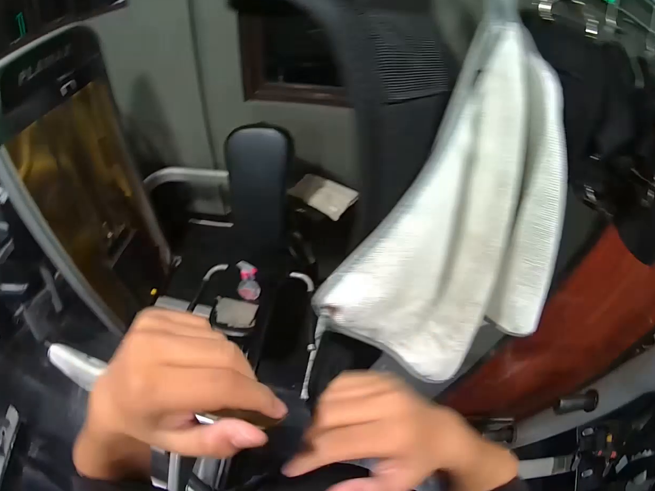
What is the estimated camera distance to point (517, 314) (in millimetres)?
287

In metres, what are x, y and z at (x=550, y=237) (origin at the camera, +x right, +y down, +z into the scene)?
(0.189, -0.005, 0.230)

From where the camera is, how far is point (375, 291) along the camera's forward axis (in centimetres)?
24.2

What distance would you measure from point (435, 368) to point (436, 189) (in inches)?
7.61

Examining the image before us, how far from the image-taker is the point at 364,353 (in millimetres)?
342

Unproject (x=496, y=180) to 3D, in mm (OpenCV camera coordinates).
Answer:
(125, -46, 215)

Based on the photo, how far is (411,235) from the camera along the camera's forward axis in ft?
0.746

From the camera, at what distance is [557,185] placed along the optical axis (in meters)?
0.202

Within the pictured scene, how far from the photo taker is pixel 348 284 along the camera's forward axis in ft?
0.764

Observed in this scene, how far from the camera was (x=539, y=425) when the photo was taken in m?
0.973

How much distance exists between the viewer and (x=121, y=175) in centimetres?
130.6

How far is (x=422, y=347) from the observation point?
0.990 feet

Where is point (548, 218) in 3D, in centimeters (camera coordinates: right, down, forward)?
(18.0, -2.0, 22.0)
